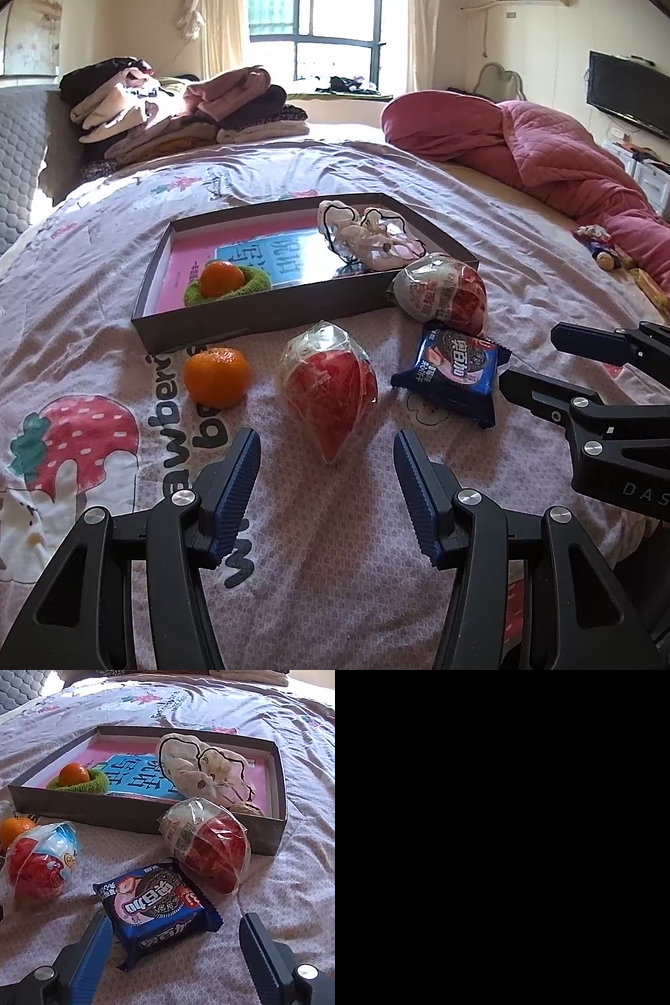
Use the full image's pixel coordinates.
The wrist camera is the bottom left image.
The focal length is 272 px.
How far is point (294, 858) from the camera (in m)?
0.228
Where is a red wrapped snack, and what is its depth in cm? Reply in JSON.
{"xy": [38, 867], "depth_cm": 16.1}
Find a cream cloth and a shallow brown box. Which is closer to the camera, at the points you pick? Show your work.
Cream cloth: pixel (207, 773), depth ≈ 27.0 cm
Shallow brown box: pixel (275, 827), depth ≈ 21.7 cm
Compare the depths: 21.7 < 27.0
Closer: shallow brown box
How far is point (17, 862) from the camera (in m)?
0.157
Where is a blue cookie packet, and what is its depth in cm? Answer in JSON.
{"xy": [158, 907], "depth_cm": 16.4}
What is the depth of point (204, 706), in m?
0.602
